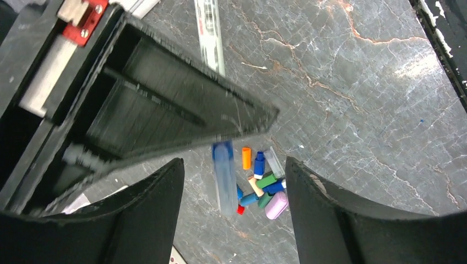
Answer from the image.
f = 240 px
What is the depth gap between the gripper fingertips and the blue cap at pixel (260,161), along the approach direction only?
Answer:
9.8 centimetres
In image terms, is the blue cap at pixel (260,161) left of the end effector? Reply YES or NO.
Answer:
NO
